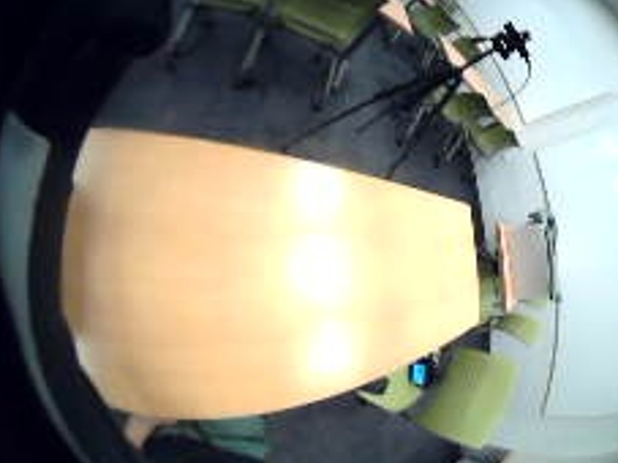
**Question:** Camera-to-pixel <409, 257> range?
**Answer:** It's 0.46 meters away.

**Question:** For this image, determine the depth of pixel <366, 355>.
**Answer:** Maybe 0.37 meters.

**Question:** dist pixel <216, 270> to pixel <366, 355>?
**Answer:** They're about 0.33 meters apart.

**Question:** How far is pixel <300, 270> from me, looking through this camera?
**Answer:** Close to 0.35 meters.

**Question:** What is the true 3D distance from pixel <374, 164> to pixel <300, 270>?
**Answer:** Straight line: 1.31 meters.

